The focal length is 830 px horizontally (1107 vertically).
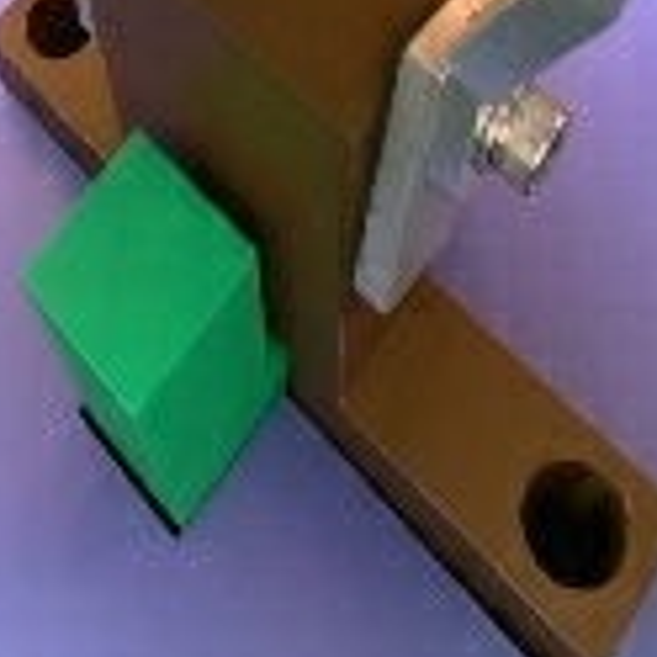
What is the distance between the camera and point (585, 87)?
221 mm

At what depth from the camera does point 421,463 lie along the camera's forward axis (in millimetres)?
185

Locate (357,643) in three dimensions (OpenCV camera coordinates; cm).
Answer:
(0.5, 4.9, 17.7)

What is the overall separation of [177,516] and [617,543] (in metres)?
0.091

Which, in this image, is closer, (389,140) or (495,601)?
(389,140)

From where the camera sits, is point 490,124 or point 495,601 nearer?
point 490,124

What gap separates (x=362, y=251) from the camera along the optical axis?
5.82 inches

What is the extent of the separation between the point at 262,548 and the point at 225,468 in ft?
0.049

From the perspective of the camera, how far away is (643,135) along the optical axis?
216 mm

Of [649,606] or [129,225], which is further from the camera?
[649,606]

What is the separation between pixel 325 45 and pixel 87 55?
4.51 inches

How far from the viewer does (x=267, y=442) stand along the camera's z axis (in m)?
0.190

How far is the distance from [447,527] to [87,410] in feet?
0.269

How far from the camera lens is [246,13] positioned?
12.9 centimetres

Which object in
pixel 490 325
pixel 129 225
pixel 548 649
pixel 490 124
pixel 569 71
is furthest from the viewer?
pixel 569 71

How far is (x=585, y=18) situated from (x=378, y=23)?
0.034 m

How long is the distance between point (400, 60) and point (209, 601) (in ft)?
0.318

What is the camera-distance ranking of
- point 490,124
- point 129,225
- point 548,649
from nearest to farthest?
point 490,124 → point 129,225 → point 548,649

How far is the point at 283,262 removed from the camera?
16.2 centimetres

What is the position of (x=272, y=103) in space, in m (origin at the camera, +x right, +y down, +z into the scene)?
(-0.009, -0.027, 0.131)

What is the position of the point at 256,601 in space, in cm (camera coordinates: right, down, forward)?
(-1.6, 4.3, 17.8)

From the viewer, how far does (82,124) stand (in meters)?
0.211

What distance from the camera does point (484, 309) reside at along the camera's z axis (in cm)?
20.1
